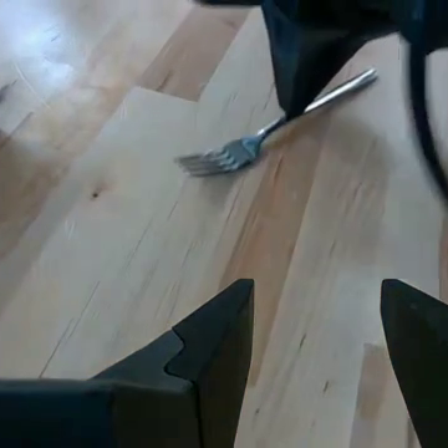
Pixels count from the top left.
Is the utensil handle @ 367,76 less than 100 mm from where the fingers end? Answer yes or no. No
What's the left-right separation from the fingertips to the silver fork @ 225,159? Left 0.045 m
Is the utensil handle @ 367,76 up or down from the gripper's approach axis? Up
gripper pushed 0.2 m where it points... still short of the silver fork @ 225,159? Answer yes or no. No
